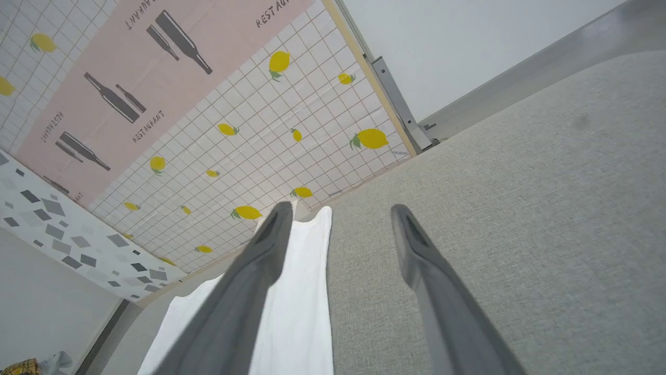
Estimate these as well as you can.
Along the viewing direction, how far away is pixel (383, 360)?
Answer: Approx. 187mm
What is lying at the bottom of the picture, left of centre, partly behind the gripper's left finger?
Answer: A white cloth
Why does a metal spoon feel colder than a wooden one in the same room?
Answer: Metal conducts heat away from your hand faster than wood does.
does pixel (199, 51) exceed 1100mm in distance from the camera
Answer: Nope
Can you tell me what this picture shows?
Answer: A tilted view past two gripper fingers shows a grey surface with a white cloth on it, in front of a panel patterned with lemons and bottles.
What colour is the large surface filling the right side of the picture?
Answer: It is a speckled grey.
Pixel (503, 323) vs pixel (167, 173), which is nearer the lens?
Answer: Pixel (503, 323)
